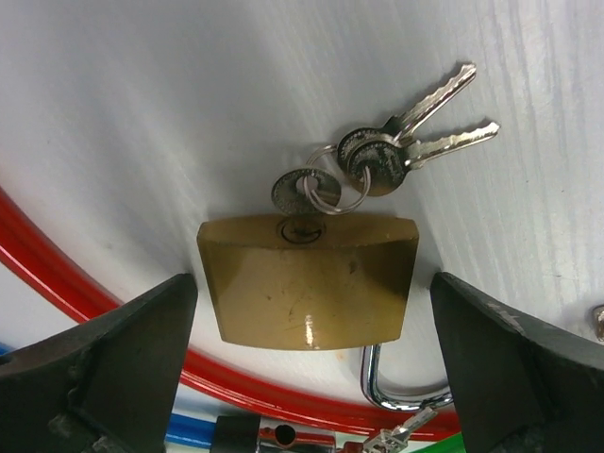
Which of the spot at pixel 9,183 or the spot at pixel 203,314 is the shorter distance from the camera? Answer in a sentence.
That's the spot at pixel 9,183.
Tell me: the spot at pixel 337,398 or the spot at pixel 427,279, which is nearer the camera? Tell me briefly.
Should be the spot at pixel 427,279.
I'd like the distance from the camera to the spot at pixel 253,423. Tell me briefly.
Around 0.199 metres.
